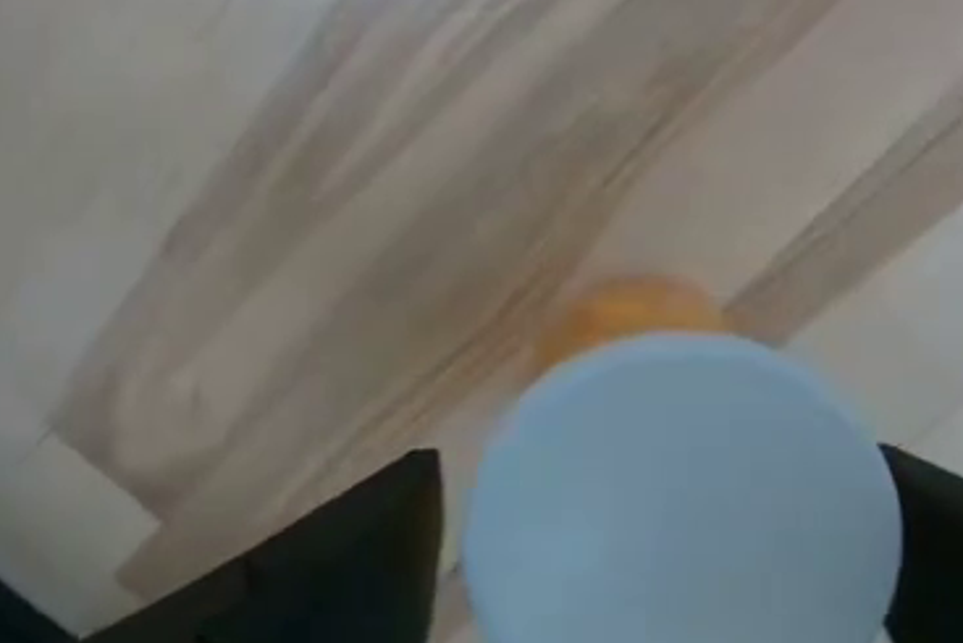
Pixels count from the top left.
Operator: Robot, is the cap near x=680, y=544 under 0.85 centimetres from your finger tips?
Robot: No
